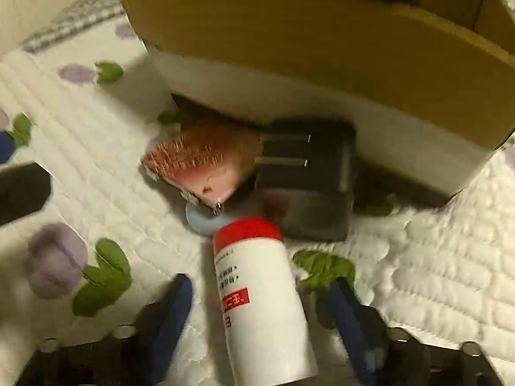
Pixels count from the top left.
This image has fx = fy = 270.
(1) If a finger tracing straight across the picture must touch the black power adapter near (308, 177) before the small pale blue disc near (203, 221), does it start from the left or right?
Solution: right
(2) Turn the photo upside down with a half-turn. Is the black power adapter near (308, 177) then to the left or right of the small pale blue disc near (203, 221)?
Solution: left
